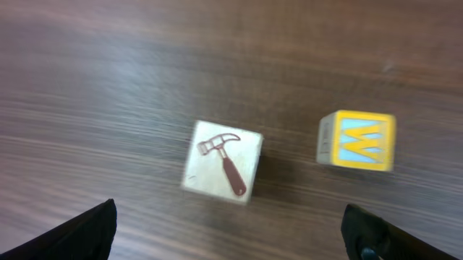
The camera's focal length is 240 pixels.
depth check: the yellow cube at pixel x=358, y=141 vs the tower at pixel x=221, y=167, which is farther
yellow cube
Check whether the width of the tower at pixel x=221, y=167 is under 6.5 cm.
Yes
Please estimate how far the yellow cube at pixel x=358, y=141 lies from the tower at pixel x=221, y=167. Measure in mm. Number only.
78
